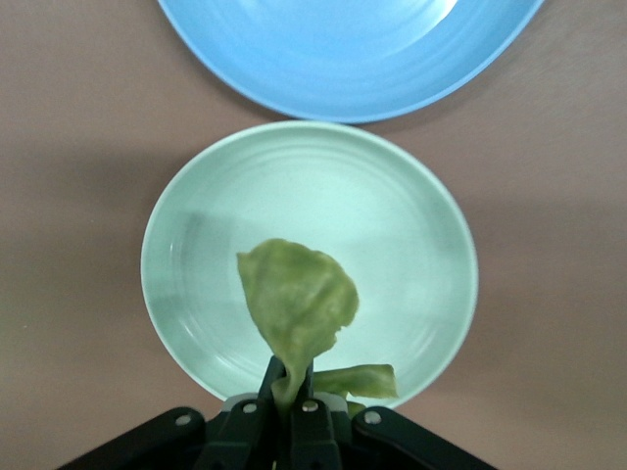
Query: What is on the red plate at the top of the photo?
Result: That plate is blue, not red, and the part in view looks empty.
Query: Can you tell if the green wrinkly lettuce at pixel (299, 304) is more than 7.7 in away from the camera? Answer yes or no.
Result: no
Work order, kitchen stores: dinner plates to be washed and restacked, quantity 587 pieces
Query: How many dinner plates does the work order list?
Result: 587 pieces
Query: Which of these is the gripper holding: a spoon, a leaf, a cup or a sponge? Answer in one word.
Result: Leaf
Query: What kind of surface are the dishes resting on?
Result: They are on a plain brownish surface.
